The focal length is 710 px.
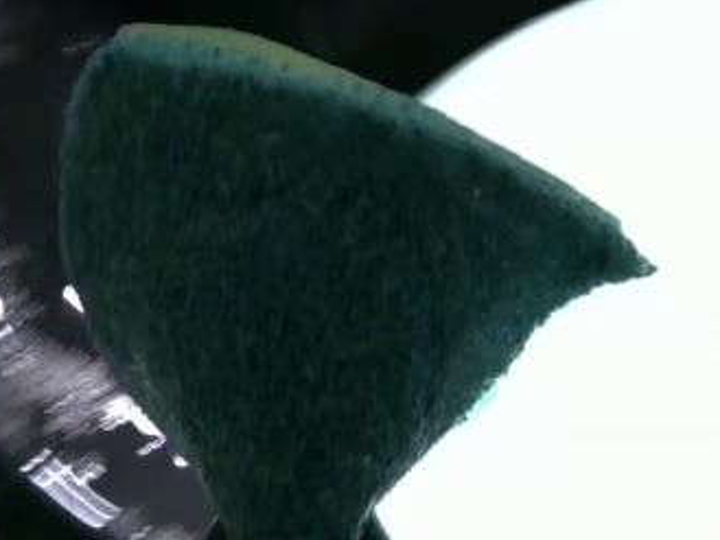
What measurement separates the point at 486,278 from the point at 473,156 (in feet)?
0.044

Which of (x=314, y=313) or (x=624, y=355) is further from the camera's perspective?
(x=624, y=355)

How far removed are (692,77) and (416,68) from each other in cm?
6.0

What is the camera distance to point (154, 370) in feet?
0.253

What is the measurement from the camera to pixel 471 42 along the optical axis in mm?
146

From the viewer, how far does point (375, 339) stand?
0.076m

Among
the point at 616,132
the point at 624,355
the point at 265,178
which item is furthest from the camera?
the point at 624,355

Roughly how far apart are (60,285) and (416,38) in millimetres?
90

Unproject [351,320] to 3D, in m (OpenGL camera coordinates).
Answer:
(-0.001, -0.005, -0.076)

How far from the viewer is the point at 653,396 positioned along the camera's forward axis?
19.3 cm

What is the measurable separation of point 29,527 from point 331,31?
13.9 cm

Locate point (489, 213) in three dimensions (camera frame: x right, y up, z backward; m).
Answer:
(0.014, 0.006, -0.078)

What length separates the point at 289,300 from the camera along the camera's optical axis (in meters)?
0.075

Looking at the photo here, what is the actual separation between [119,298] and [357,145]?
0.031 meters

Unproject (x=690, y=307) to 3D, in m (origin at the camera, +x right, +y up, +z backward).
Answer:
(0.081, -0.009, -0.183)

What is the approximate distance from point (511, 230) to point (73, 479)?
13.6 centimetres

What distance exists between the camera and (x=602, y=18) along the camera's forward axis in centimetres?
14.8

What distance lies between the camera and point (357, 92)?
75 millimetres

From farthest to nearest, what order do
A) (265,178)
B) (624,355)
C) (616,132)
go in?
(624,355)
(616,132)
(265,178)

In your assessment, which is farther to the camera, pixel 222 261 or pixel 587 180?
pixel 587 180

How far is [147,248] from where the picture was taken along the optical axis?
0.077 m

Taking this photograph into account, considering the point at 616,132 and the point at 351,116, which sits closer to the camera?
the point at 351,116

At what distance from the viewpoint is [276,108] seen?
0.074 m
